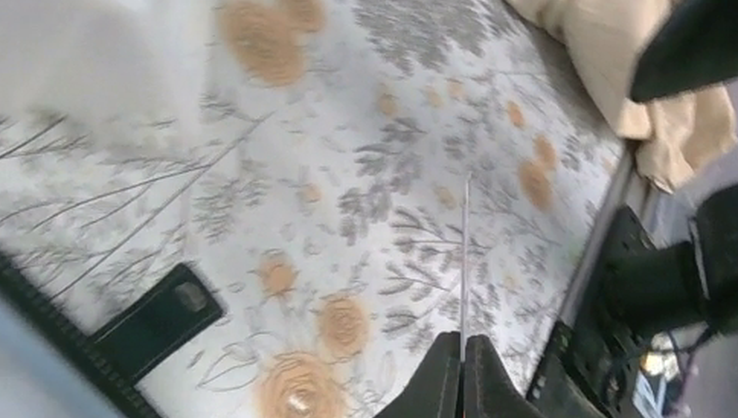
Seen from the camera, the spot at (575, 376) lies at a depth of 39.6 centimeters.
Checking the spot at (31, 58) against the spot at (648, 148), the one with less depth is the spot at (31, 58).
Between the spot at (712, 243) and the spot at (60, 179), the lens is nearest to the spot at (60, 179).
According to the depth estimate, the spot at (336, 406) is 27.9 centimeters from the camera.
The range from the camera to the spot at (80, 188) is 24.8 centimeters.
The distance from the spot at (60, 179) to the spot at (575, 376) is 30.3 centimeters.
